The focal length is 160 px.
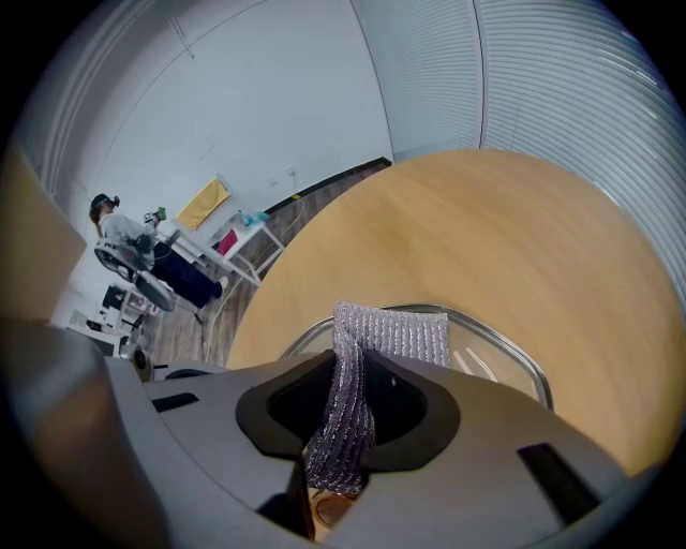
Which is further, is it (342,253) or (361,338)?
(342,253)

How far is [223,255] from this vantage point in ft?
3.049

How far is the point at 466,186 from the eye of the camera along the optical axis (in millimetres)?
223

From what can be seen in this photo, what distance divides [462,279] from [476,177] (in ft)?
0.752

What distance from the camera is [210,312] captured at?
53.90 inches

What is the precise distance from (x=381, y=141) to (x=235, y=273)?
2.121m

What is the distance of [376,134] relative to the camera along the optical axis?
136.9 centimetres

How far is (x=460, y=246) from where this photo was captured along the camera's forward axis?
17.4cm

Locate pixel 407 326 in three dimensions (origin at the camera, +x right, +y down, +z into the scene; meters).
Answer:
(0.045, 0.041, 0.119)

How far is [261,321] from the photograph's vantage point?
0.664 ft

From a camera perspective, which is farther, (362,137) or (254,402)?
(362,137)

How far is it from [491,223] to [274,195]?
210.8 centimetres

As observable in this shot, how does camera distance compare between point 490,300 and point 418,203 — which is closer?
point 490,300

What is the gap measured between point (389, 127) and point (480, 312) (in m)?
1.797

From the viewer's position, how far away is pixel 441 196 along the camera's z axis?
0.739 ft

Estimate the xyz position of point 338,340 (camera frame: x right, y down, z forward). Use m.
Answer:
(-0.008, 0.048, 0.112)

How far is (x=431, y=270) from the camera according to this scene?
170mm
